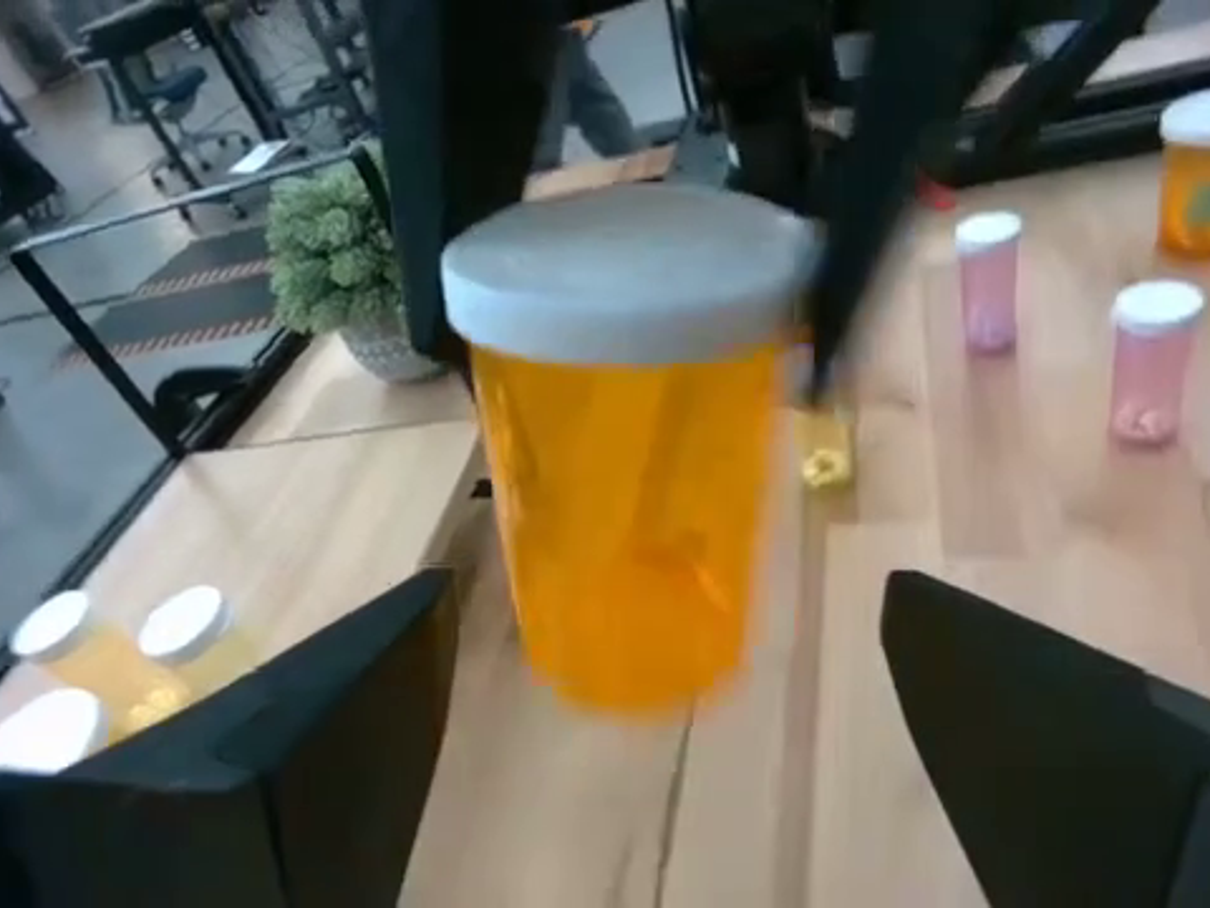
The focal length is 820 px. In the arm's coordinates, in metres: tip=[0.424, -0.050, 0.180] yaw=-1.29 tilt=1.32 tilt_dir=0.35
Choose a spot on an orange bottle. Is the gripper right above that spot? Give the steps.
Orange bottle: pixel (644, 455)
Spot straight below the gripper: (675, 604)
Error right in the picture ≈ 0.002 m
Error up in the picture ≈ -0.004 m
Picture right, in the arm's axes = (cos(yaw), sin(yaw)) = (cos(-1.29), sin(-1.29)) = (0.277, -0.961)
Picture up, in the arm's axes = (-sin(yaw), cos(yaw)) = (0.961, 0.277)
Move = error right × picture right + error up × picture up = 0.002 × (0.277, -0.961) + (-0.004) × (0.961, 0.277) = (-0.003, -0.003) m
Target = tip + move = (0.424, -0.050) + (-0.003, -0.003) = (0.421, -0.053) m
Length of the move = √((-0.003)² + (-0.003)²) = 0.004 m
Lined up (within 0.02 m)? 0.004 < 0.02, so yes
